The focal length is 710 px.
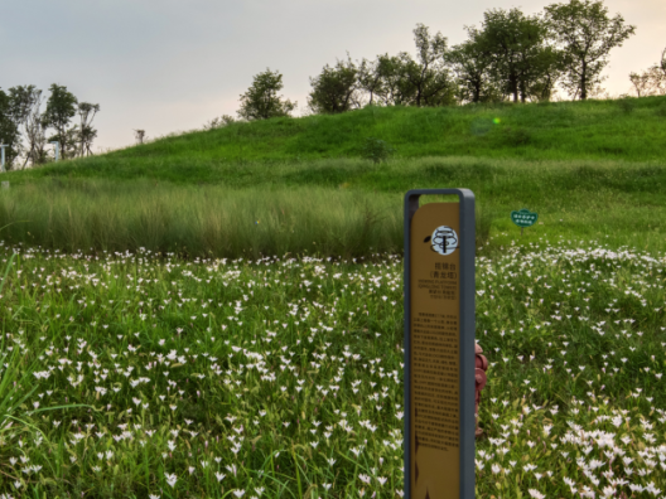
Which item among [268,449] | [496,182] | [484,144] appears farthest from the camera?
[484,144]

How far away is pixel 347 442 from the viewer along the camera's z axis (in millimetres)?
4691

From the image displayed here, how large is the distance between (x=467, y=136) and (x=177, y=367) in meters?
34.5

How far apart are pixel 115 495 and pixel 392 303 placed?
4.57m

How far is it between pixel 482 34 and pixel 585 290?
2264 inches

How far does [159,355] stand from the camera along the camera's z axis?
587cm

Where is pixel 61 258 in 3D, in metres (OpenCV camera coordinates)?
(-4.04, 0.15, 10.23)

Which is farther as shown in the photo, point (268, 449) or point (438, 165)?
point (438, 165)

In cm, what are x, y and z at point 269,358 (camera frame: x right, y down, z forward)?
(-56, 91, 619)

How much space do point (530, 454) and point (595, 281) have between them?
5.60 meters

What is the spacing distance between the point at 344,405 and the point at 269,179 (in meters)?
23.8

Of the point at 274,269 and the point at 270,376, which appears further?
the point at 274,269

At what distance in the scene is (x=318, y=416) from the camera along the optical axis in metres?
5.21

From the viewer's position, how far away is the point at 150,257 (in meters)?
11.1

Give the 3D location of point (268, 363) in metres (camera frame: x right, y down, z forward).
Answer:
(-0.57, 0.94, 6.11)

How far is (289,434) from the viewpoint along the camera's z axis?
4885mm

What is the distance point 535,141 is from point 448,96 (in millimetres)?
35881

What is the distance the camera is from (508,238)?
48.8 feet

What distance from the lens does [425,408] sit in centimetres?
303

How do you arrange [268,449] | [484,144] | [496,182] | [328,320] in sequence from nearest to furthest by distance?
1. [268,449]
2. [328,320]
3. [496,182]
4. [484,144]

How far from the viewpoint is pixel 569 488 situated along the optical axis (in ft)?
13.5

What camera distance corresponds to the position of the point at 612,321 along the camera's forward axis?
8211 millimetres
